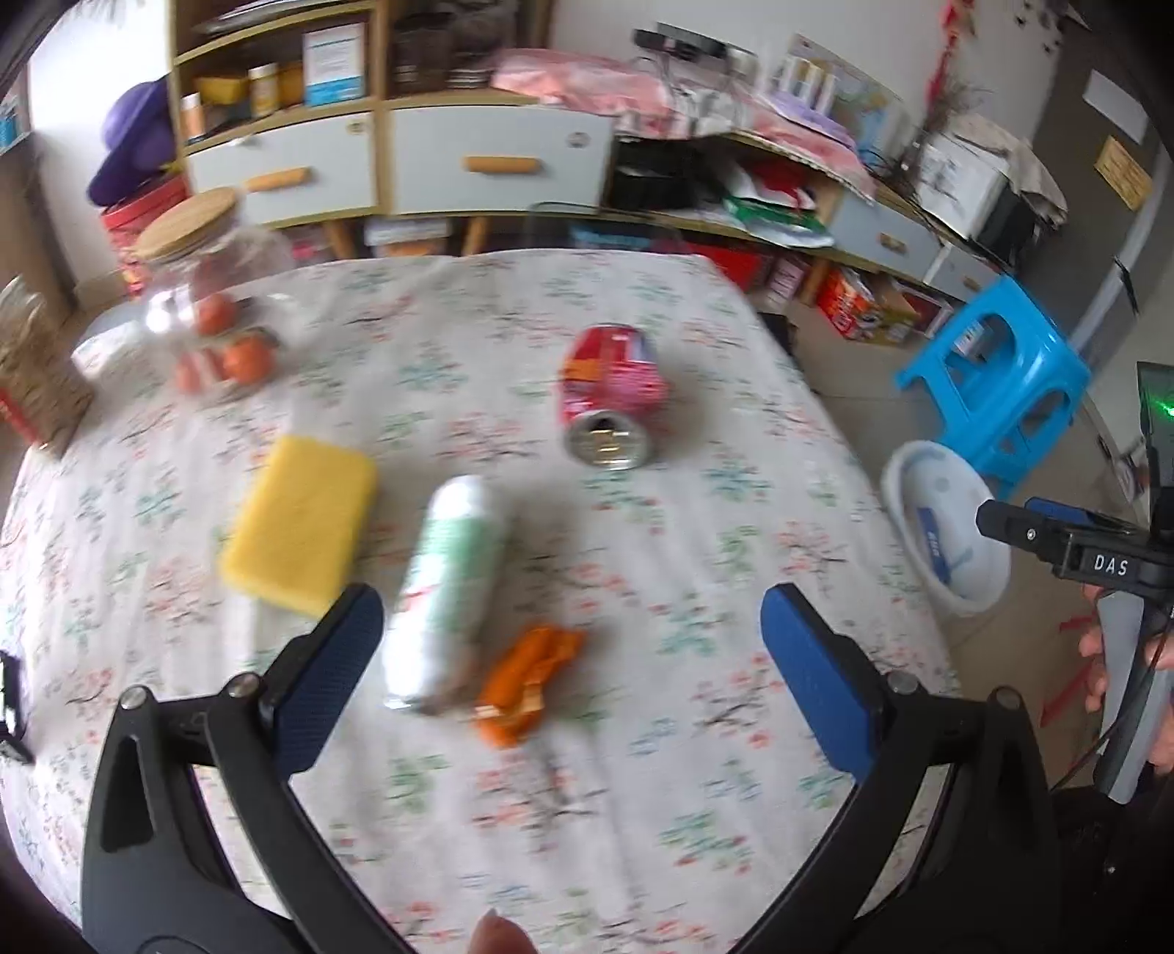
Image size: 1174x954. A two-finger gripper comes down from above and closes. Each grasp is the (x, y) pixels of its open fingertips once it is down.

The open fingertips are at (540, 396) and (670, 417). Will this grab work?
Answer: Yes

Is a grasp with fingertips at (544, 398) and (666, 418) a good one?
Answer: Yes

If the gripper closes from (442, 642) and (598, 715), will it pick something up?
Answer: No

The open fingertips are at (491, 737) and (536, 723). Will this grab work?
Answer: No

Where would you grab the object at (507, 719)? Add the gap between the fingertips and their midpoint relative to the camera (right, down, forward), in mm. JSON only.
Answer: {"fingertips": [[498, 762], [553, 611]], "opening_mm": 79, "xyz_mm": [-20, 102, 188]}

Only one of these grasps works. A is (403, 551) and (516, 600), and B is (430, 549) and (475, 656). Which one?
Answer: A

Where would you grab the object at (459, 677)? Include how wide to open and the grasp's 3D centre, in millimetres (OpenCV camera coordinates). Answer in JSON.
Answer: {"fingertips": [[394, 586], [511, 614]], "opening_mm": 59, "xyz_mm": [-56, 66, 202]}

